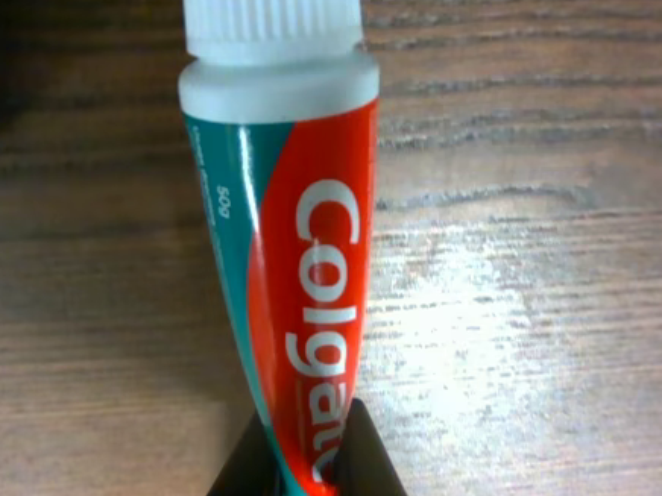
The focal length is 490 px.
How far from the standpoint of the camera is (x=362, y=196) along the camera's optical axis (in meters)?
0.065

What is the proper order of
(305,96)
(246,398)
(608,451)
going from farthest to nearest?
(608,451) → (246,398) → (305,96)

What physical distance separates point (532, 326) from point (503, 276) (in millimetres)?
15

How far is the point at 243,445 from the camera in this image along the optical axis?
7.4 cm

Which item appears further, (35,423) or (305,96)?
(35,423)

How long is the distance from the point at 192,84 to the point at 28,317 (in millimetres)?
54

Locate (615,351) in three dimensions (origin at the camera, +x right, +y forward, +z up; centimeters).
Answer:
(6.0, 10.9, -2.2)

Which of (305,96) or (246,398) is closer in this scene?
(305,96)

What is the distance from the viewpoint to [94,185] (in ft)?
0.244

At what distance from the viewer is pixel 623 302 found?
0.103 m

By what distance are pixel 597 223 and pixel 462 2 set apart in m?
0.048

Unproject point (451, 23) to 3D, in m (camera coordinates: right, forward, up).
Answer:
(0.018, 0.073, 0.033)

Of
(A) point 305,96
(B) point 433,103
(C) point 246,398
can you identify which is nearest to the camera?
(A) point 305,96

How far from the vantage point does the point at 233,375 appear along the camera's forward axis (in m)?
0.096

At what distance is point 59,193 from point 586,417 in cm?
12.0

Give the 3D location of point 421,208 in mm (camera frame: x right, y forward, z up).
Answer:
(15, 86, 7)

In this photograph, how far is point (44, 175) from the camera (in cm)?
7.2

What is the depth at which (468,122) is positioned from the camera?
0.080 meters

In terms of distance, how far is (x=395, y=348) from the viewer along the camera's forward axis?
0.099 m

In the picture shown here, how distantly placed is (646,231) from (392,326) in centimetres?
5.0

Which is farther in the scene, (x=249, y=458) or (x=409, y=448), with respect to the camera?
(x=409, y=448)

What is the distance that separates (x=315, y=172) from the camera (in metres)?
0.060

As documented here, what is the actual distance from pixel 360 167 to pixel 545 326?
0.061 meters
